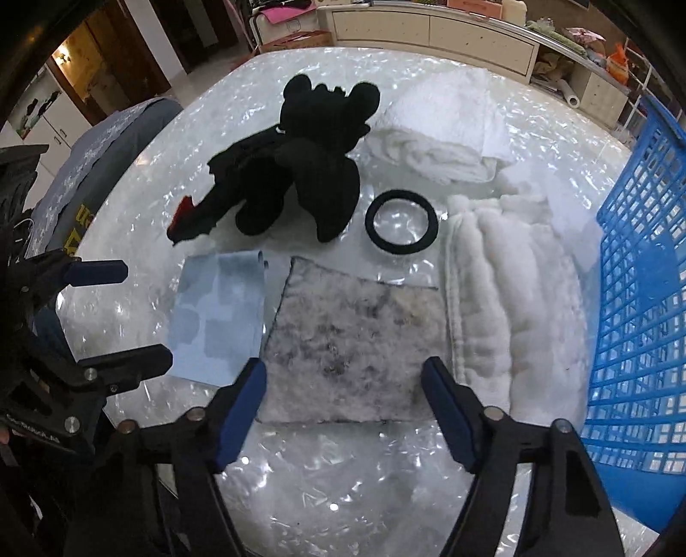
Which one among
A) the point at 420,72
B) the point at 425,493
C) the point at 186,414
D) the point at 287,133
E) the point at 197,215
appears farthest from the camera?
the point at 420,72

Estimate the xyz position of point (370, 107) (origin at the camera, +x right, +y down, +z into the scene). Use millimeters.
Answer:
(16, -118, 138)

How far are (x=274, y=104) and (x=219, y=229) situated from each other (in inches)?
7.26

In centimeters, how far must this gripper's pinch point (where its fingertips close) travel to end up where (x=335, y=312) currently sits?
2.7

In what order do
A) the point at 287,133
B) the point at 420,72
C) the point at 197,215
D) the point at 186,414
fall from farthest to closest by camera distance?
the point at 420,72
the point at 287,133
the point at 197,215
the point at 186,414

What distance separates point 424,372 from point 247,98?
37.1 cm

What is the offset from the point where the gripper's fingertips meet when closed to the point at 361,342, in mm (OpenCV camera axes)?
(7, -11, 1)

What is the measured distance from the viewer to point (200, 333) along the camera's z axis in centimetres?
15.5

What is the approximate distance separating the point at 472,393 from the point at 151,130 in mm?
749

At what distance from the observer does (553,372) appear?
9.8 centimetres

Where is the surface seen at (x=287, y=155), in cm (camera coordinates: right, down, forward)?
(-3.5, -8.3, 14.1)

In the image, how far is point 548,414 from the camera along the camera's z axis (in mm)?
94

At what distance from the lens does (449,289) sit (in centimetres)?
13.7

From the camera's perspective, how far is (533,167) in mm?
146

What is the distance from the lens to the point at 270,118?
0.23 m

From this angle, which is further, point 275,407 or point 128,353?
point 275,407

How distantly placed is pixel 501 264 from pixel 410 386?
0.257 feet

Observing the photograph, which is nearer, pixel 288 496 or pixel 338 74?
pixel 288 496

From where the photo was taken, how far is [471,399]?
8.1 cm

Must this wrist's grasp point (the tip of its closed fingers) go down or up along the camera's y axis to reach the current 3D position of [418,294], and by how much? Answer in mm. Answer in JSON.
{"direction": "up", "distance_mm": 35}

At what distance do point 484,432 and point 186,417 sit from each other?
97mm

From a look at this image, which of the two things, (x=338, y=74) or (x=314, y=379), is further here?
(x=338, y=74)

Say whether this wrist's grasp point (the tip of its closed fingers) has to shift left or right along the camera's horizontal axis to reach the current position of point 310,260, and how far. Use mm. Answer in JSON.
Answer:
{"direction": "left", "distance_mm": 22}

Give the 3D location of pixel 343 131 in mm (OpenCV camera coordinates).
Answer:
(-1, -107, 152)

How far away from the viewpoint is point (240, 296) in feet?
0.51

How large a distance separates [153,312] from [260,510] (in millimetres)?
163

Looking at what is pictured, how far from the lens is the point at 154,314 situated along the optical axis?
166 millimetres
